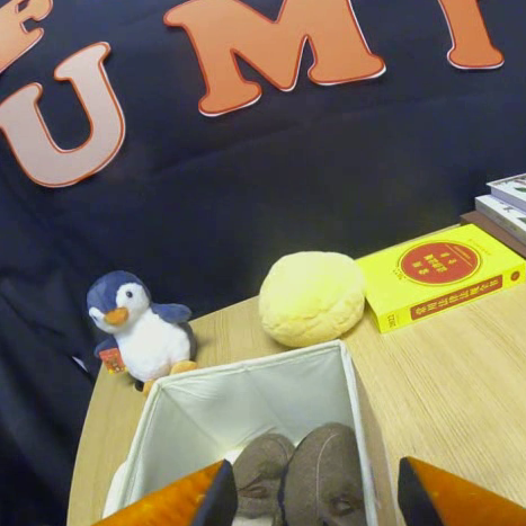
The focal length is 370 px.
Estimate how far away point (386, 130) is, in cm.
63.7
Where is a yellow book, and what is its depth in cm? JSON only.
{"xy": [443, 273], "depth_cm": 56.2}
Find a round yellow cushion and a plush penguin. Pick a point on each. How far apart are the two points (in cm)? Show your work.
Round yellow cushion: at (312, 299), depth ≈ 49.9 cm
Plush penguin: at (143, 330), depth ≈ 52.7 cm
Offset in the image plane ≈ 26.7 cm
Depth offset = 52.7 - 49.9 = 2.8 cm
Straight-line distance = √(offset in the image plane² + depth offset²) = √(26.7² + 2.8²) = 26.8 cm
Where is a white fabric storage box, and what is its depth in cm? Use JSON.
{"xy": [216, 410], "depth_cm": 36.0}
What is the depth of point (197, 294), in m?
0.812
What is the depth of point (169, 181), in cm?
63.9
